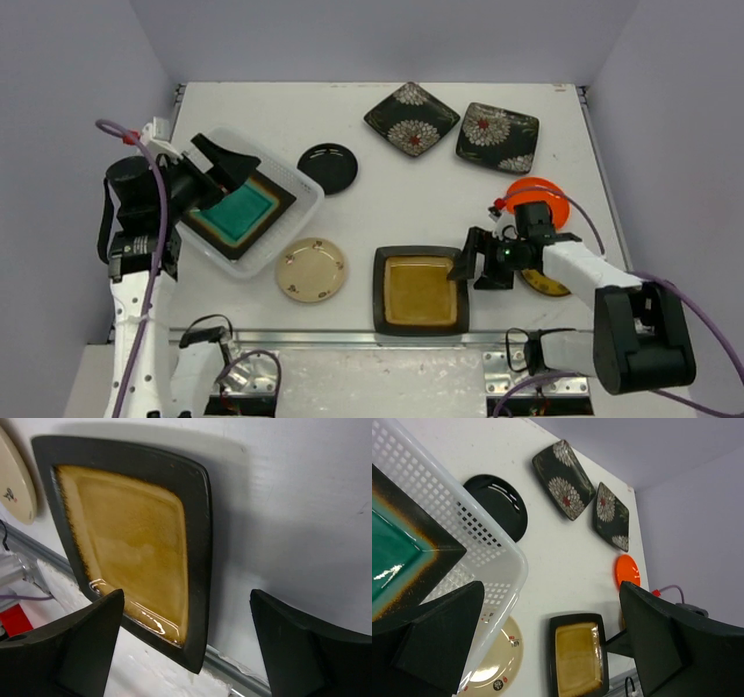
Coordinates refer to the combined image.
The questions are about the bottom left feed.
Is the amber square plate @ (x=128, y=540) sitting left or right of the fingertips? Left.
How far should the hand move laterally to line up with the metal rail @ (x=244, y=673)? Right: 5.3cm.
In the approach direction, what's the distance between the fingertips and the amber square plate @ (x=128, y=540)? Roughly 7.1cm.
